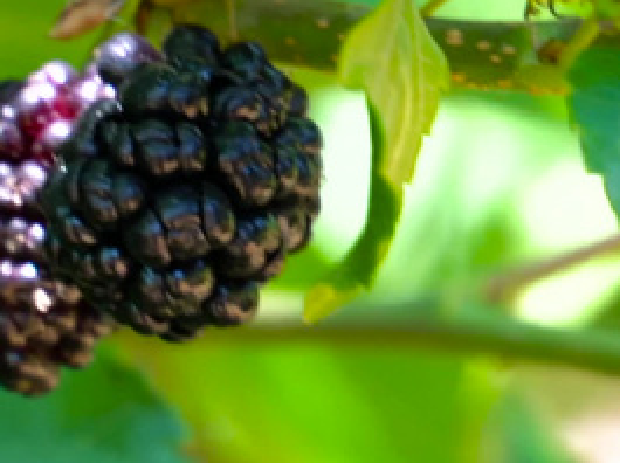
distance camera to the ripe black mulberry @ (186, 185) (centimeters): 18.3
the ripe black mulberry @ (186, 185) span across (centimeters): 1.7
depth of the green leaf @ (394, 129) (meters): 0.167
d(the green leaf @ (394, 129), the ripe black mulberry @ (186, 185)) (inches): 0.8
